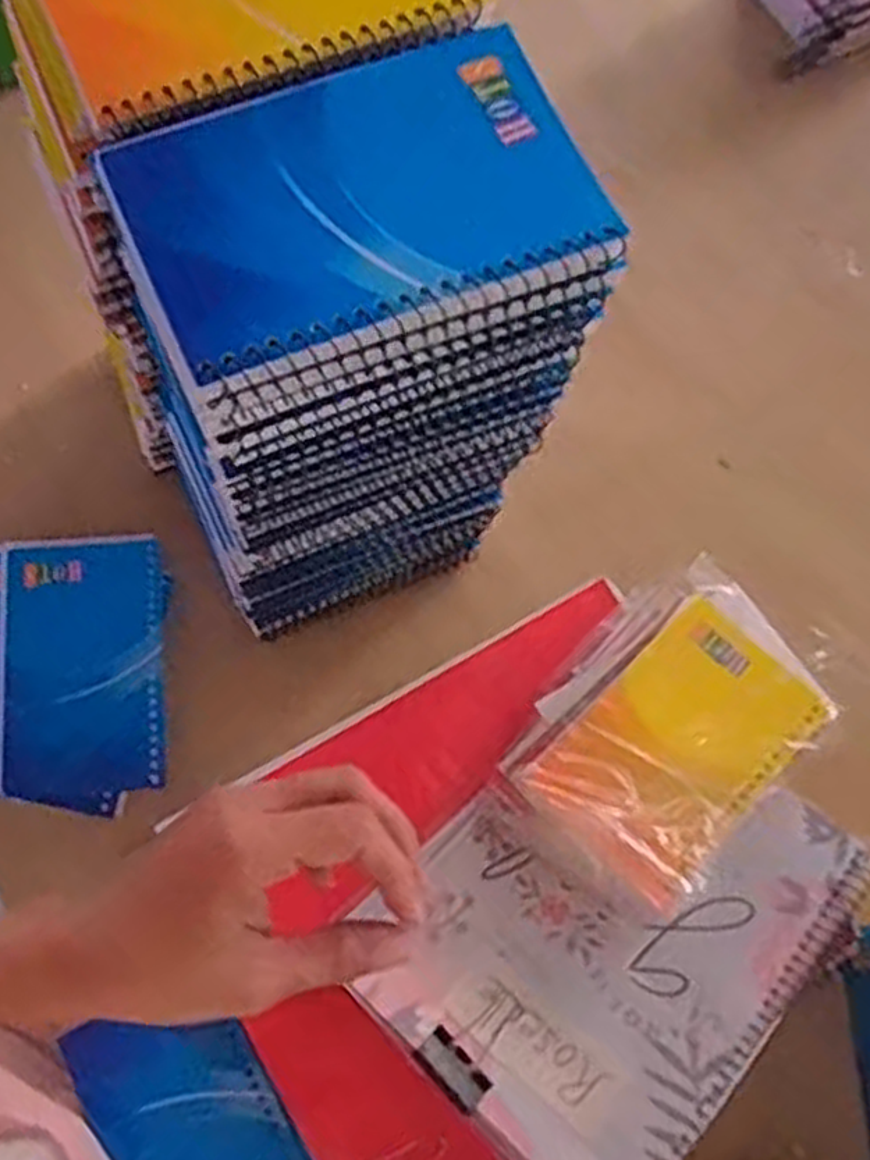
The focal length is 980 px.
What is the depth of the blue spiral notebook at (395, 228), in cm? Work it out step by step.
Opposite edges: (144, 270), (563, 125)
Real size ≈ 12.7 cm
Size in pixels = sqrt((563 - 144)^2 + (270 - 125)^2) = 443 px
Depth = focal length * real size / size in pixels = 980 * 12.7 / 443 = 28.1 cm
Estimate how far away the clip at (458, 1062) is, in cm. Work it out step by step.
Opposite edges: (425, 1033), (485, 1099)
Real size ≈ 3.9 cm
Size in pixels = sqrt((485 - 425)^2 + (1099 - 1033)^2) = 89 px
Depth = focal length * real size / size in pixels = 980 * 3.9 / 89 = 42.9 cm
